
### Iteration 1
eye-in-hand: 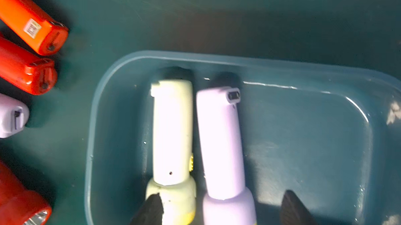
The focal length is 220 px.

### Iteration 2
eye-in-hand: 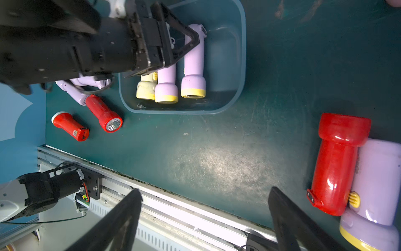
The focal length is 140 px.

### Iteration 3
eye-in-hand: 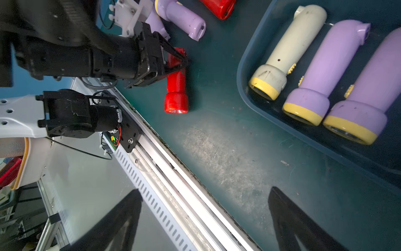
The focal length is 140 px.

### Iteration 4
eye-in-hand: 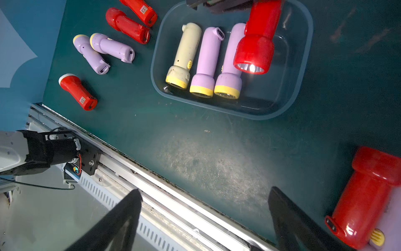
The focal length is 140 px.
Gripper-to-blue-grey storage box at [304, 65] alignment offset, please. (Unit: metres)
Right 0.135 m, then up 0.065 m
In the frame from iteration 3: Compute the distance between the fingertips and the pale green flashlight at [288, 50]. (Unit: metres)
Around 0.208 m
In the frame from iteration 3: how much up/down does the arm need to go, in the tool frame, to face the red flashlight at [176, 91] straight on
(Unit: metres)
Up 0.011 m
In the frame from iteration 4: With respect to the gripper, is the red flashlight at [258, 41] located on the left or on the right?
Right
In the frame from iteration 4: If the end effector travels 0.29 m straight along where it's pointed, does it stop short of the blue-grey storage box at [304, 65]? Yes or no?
No
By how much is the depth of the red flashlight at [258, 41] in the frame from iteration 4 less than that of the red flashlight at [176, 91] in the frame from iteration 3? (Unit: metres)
0.105 m
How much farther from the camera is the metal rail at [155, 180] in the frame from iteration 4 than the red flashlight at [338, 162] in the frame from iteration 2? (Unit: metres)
0.149 m
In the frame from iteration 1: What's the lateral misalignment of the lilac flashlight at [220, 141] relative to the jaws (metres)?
Right 0.004 m
